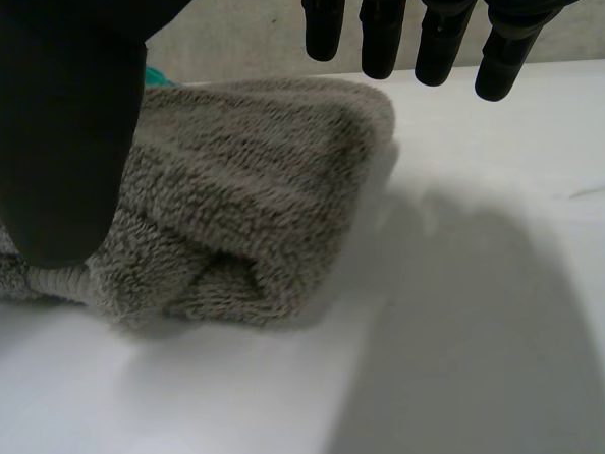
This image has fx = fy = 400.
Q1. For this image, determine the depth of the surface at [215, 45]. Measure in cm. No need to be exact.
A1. The camera is 81 centimeters from the surface at [215, 45].

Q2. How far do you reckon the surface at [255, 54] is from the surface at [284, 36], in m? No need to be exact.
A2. It comes to 0.08 meters.

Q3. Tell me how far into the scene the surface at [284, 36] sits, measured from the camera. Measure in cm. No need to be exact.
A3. 74 centimeters from the camera.

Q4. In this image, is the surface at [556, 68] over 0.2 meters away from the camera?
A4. Yes

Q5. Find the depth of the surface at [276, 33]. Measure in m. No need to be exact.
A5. The depth is 0.74 meters.

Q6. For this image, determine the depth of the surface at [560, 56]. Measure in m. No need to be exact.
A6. I'd estimate 0.58 meters.

